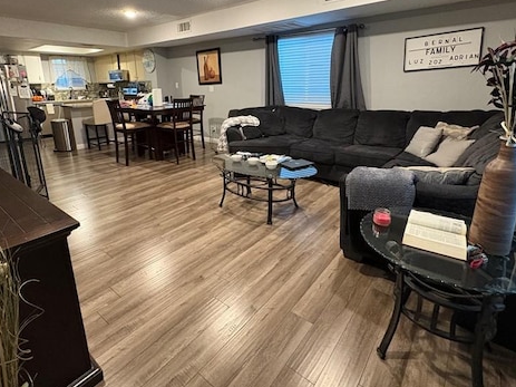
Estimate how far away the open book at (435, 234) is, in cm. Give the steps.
Endpoints: (405, 227), (467, 241)
Physical size ≈ 29.0 cm
Size in the image = √((467 − 405)² + (241 − 227)²) = 64 px
Focal length ≈ 290 px
Distance from the camera = focal length × physical size / size in the image = 290 × 29.0 / 64 = 131.4 cm
